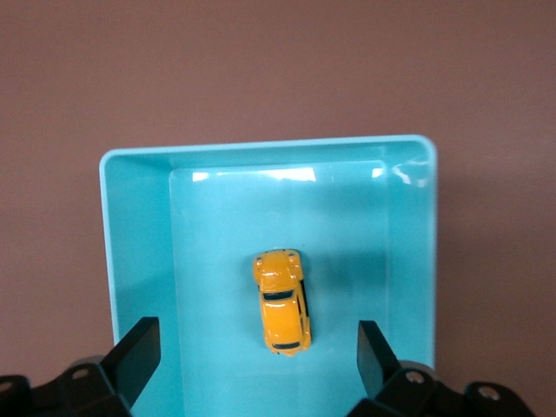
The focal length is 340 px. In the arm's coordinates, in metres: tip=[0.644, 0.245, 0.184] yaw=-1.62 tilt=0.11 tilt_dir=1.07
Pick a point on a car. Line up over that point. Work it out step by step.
Car: pixel (276, 268)
Going straight down, the gripper lands at: (286, 270)
Offset right in the image: about -0.010 m
Offset up in the image: about 0.003 m
Image right, in the arm's axes = (cos(yaw), sin(yaw)) = (cos(-1.62), sin(-1.62)) = (-0.049, -0.999)
Image up, in the arm's axes = (-sin(yaw), cos(yaw)) = (0.999, -0.049)
Move = offset right * image right + offset up * image up = -0.010 * (-0.049, -0.999) + 0.003 * (0.999, -0.049) = (0.003, 0.010) m
New position = tip + move = (0.644, 0.245) + (0.003, 0.010) = (0.647, 0.255) m
Distance to move = sqrt(0.003^2 + 0.010^2) = 0.010 m
Lined up before moving (within 0.02 m)? 0.010 < 0.02, so yes
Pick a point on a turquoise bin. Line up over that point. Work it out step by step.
Turquoise bin: pixel (189, 212)
Going straight down, the gripper lands at: (286, 270)
Offset right in the image: about -0.101 m
Offset up in the image: about 0.056 m
Image right, in the arm's axes = (cos(yaw), sin(yaw)) = (cos(-1.62), sin(-1.62)) = (-0.049, -0.999)
Image up, in the arm's axes = (-sin(yaw), cos(yaw)) = (0.999, -0.049)
Move = offset right * image right + offset up * image up = -0.101 * (-0.049, -0.999) + 0.056 * (0.999, -0.049) = (0.061, 0.098) m
New position = tip + move = (0.644, 0.245) + (0.061, 0.098) = (0.705, 0.343) m
Distance to move = sqrt(0.061^2 + 0.098^2) = 0.115 m
Lined up before moving (within 0.02 m)? 0.115 >= 0.02, so no
